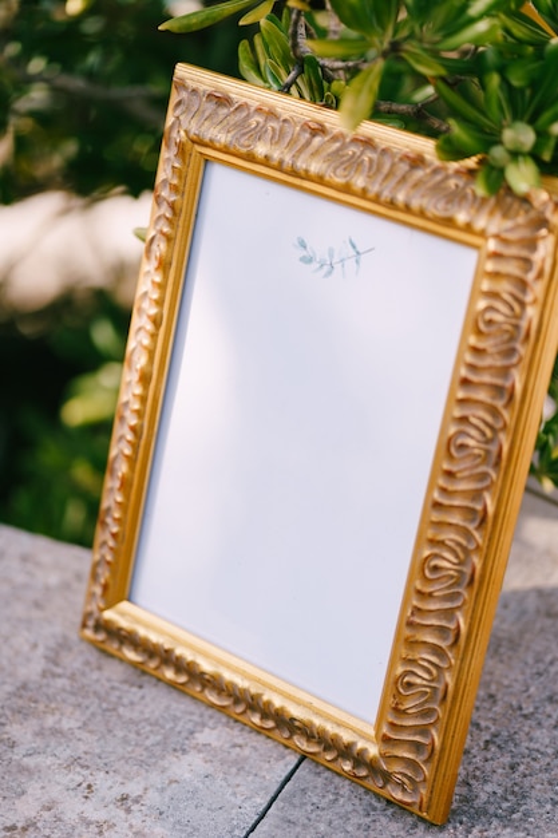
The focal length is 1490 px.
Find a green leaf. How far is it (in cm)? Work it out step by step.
Pixel: (361, 95)
Edge pixels: (344, 127), (379, 59)
Apparent size = √((379 − 344)² + (127 − 59)²) = 76 px
True size ≈ 3.3 cm
Distance = focal length × true size ÷ apparent size = 1490 × 3.3 ÷ 76 = 64.7 cm
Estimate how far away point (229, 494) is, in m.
0.757
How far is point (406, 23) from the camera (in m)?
0.641
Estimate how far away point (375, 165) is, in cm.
67.6
